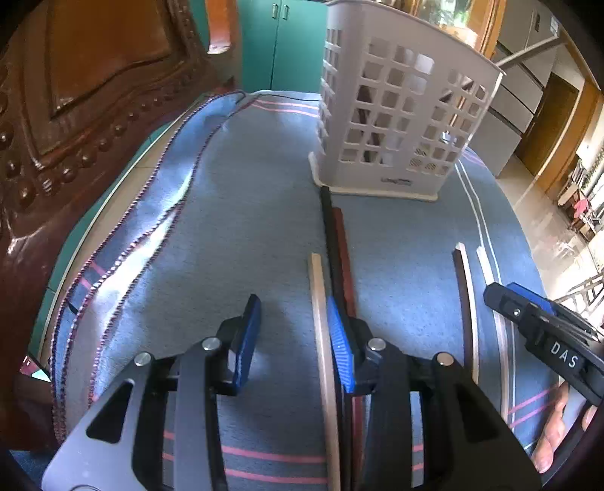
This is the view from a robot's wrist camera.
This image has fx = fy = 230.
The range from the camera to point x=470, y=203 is 20.5 cm.
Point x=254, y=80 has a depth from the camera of 122.6 cm.
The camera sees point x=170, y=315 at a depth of 11.0 cm.
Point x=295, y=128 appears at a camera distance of 23.6 cm.
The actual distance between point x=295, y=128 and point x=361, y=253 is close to 16.2 cm.
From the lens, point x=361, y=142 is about 15.6 cm away.
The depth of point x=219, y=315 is 11.8 cm.
